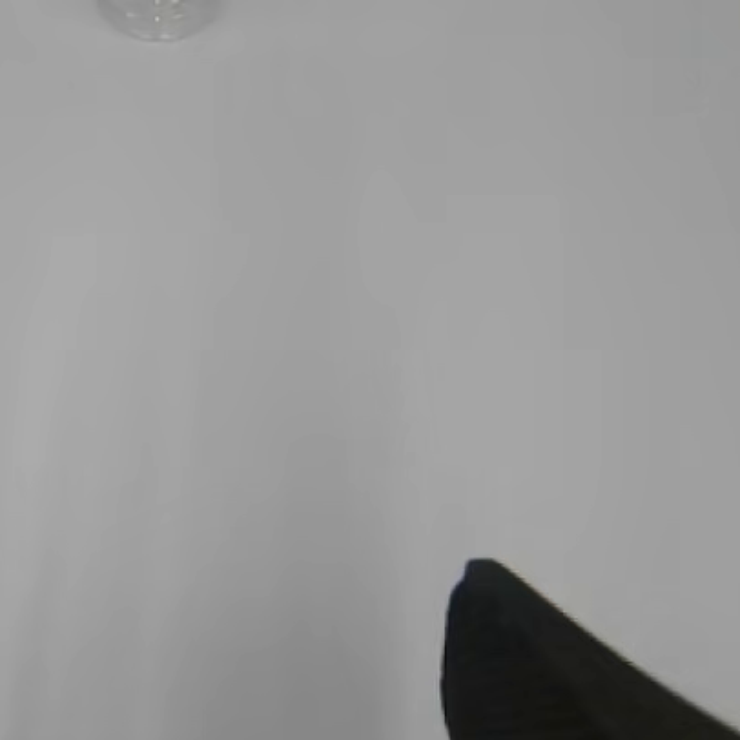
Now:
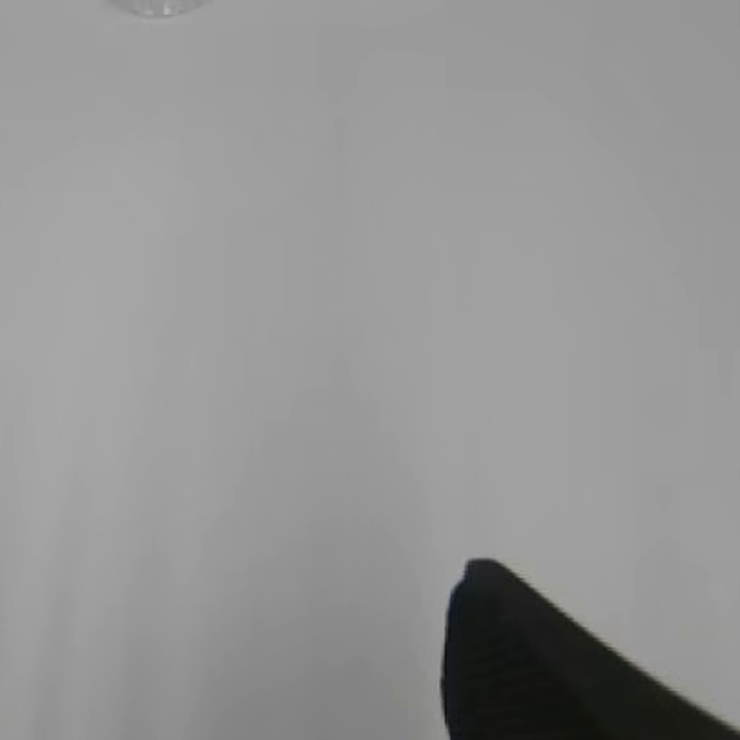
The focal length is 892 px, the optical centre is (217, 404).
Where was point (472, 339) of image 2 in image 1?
[464, 402]
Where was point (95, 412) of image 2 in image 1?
[77, 463]
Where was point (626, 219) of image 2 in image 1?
[623, 282]
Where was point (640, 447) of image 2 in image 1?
[627, 523]
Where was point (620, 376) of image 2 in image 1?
[611, 447]
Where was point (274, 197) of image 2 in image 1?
[269, 241]
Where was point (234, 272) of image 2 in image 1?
[225, 319]
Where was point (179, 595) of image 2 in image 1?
[156, 660]
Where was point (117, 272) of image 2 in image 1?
[105, 314]
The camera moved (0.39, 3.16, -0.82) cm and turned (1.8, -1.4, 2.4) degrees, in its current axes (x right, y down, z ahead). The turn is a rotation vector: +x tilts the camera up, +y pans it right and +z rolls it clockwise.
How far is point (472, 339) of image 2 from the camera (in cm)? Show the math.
Same point in image 1: (464, 402)
Lens distortion: small
Without the rotation = (464, 402) rotated by (-1.8, 1.4, -2.4) degrees = (488, 419)
Parallax in y = 419 − 339 = 80 px
Pixels from centre = 419 − 404 = 15 px
Depth = (focal length × move down − pixels from centre × move ahead) ÷ parallax = (892 × 3.16 − 15 × (-0.82)) ÷ 80 = (2818.72 − (-12.3)) ÷ 80 = 2831.02 ÷ 80 = 35.4 cm
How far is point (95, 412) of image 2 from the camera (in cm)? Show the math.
Same point in image 1: (77, 463)
Lens distortion: small
Without the rotation = (77, 463) rotated by (-1.8, 1.4, -2.4) degrees = (102, 496)
Parallax in y = 496 − 412 = 84 px
Pixels from centre = 496 − 404 = 92 px
Depth = (focal length × move down − pixels from centre × move ahead) ÷ parallax = (892 × 3.16 − 92 × (-0.82)) ÷ 84 = (2818.72 − (-75.44)) ÷ 84 = 2894.16 ÷ 84 = 34.5 cm
